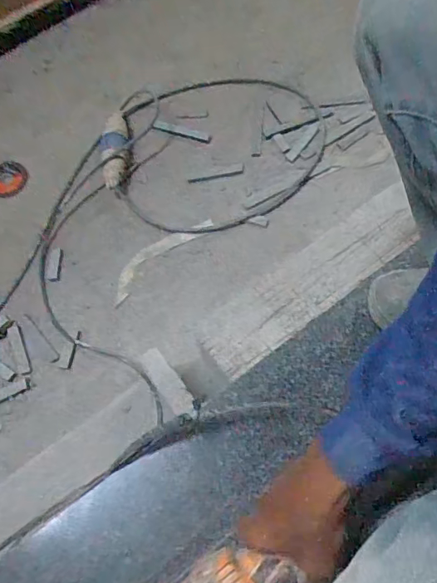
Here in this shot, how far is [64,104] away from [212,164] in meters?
0.371

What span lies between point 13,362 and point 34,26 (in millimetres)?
697

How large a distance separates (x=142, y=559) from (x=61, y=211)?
0.589 m

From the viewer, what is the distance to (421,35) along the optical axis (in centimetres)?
31.8

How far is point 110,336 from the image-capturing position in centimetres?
78.1

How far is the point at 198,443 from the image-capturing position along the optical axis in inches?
22.67

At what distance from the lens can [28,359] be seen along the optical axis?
2.513ft

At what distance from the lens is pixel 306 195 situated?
886 mm

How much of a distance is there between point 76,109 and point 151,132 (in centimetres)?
21.6

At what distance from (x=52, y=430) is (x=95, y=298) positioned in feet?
0.743

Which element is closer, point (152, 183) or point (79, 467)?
point (79, 467)

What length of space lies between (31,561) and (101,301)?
0.404 meters

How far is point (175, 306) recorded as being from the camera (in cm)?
80.6

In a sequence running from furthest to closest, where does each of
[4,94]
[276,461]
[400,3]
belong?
[4,94] > [276,461] > [400,3]

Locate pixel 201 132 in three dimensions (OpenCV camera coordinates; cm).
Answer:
(-3.3, -31.2, 91.5)

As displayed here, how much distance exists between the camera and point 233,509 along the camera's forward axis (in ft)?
1.800

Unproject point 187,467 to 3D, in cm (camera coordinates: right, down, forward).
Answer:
(-3.8, 21.4, 56.5)

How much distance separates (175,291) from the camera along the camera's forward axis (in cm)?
81.8

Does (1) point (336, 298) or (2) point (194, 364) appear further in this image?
(2) point (194, 364)

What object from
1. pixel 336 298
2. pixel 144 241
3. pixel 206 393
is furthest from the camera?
pixel 144 241

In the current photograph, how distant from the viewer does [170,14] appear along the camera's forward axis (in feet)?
3.830

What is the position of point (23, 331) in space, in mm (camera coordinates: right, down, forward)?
(-324, 67, 776)
